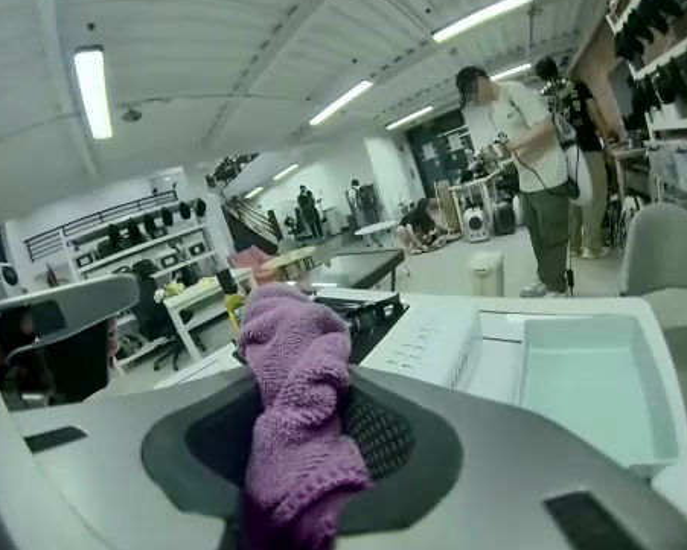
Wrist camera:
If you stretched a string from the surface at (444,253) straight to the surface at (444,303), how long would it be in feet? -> 10.0
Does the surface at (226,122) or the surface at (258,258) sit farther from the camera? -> surface at (258,258)
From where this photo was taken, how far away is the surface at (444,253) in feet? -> 10.2
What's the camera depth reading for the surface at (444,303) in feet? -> 1.1
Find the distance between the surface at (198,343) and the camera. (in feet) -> 8.3
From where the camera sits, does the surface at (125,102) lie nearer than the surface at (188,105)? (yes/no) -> Yes.
